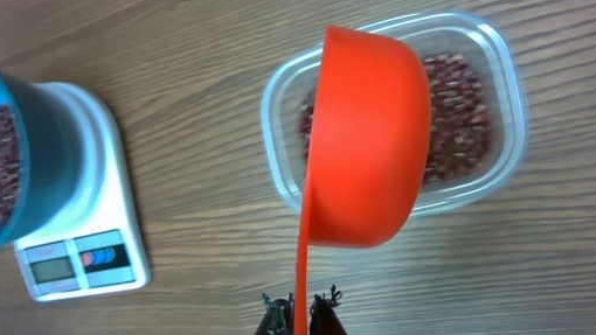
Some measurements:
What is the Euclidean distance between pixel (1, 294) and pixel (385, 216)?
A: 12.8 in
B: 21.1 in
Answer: B
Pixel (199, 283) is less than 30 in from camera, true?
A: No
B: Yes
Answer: B
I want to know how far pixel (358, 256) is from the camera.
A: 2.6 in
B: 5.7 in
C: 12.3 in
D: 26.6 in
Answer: C
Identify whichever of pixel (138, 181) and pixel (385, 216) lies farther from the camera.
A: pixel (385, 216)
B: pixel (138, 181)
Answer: B
